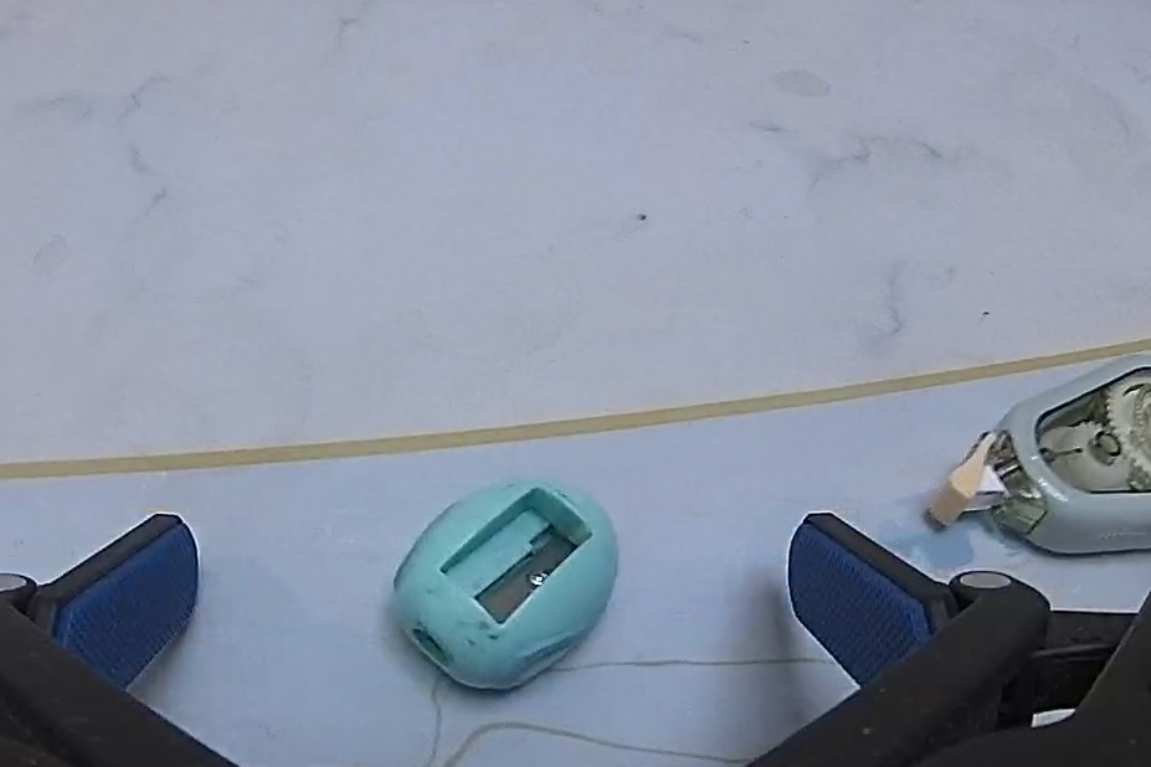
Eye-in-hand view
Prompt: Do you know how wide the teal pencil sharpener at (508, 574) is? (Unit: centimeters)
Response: 3.7 cm

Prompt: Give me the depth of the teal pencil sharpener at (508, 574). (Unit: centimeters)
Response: 14.4 cm

